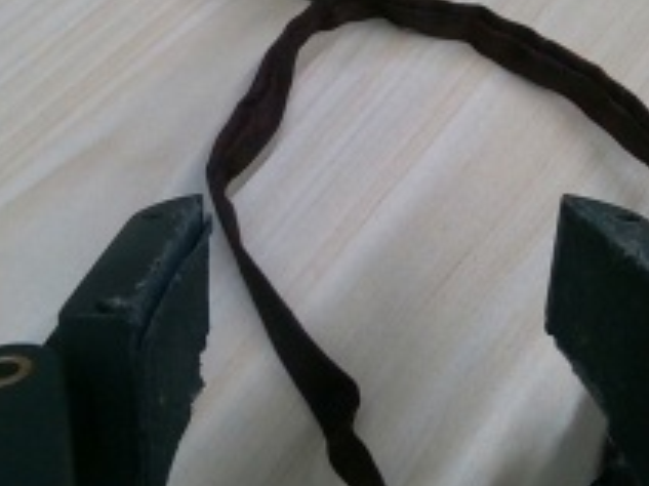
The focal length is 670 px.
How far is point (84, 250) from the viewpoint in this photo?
166 mm

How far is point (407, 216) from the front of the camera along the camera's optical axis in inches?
6.80

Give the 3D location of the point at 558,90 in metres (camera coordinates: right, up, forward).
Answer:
(0.066, 0.043, 0.185)

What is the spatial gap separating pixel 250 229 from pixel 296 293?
0.067 ft

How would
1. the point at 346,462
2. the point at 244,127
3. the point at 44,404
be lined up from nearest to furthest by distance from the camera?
the point at 44,404
the point at 346,462
the point at 244,127

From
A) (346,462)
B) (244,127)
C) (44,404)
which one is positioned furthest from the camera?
(244,127)

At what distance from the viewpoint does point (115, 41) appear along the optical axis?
188mm

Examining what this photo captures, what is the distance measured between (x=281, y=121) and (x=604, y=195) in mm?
89

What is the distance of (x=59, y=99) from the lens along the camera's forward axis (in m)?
0.18

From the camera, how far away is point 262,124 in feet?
0.58

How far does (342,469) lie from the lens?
0.490 feet

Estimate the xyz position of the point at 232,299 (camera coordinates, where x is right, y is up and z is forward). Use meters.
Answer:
(-0.022, -0.014, 0.163)

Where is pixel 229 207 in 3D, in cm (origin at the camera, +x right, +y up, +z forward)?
(-2.4, 0.9, 16.5)

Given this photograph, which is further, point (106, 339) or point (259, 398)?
point (259, 398)

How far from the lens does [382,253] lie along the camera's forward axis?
0.17m

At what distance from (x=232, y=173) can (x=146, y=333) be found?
0.341 ft

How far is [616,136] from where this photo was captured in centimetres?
17.9

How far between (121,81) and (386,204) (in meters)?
0.08

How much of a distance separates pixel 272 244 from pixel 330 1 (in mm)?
70

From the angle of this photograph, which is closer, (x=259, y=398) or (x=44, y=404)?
(x=44, y=404)

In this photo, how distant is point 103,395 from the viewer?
0.07 m

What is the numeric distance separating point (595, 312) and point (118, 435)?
0.205 feet

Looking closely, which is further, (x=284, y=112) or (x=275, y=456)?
(x=284, y=112)
